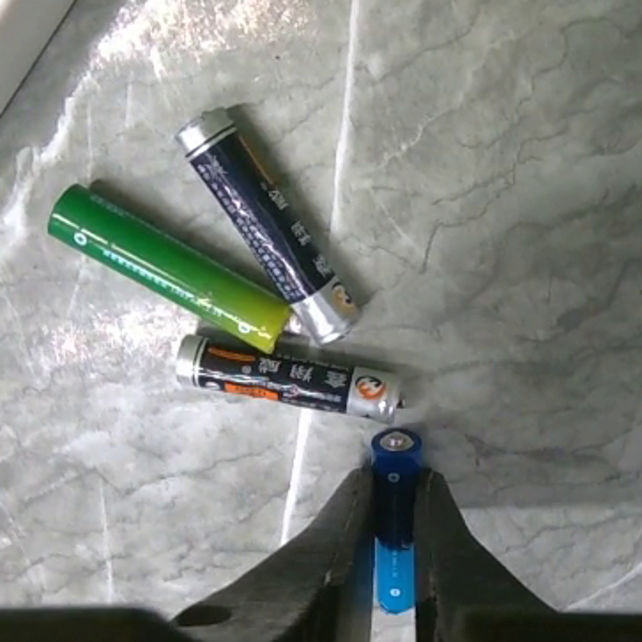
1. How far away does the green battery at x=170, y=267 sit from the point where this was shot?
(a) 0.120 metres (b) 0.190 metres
(a) 0.120 metres
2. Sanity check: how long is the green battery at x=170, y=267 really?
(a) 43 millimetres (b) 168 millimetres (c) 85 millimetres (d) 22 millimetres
(a) 43 millimetres
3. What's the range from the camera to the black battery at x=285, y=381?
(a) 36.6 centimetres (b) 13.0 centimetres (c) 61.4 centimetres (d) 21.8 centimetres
(b) 13.0 centimetres
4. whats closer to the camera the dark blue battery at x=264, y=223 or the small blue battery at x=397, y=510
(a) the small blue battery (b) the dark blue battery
(b) the dark blue battery
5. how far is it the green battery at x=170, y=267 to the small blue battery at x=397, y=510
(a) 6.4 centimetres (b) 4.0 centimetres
(a) 6.4 centimetres
